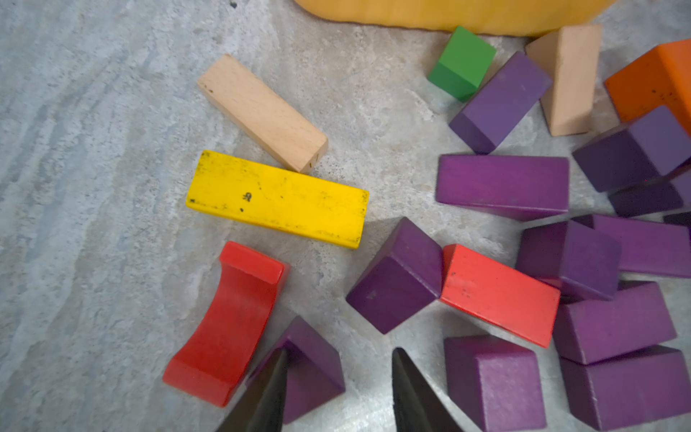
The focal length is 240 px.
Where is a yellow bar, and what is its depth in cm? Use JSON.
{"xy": [277, 198], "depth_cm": 12.3}
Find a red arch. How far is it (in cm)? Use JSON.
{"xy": [227, 326], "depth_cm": 11.4}
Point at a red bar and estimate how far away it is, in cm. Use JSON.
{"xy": [497, 295], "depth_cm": 12.4}
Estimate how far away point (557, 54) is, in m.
0.15
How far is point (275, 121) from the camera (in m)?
0.13
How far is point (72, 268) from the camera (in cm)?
12.5
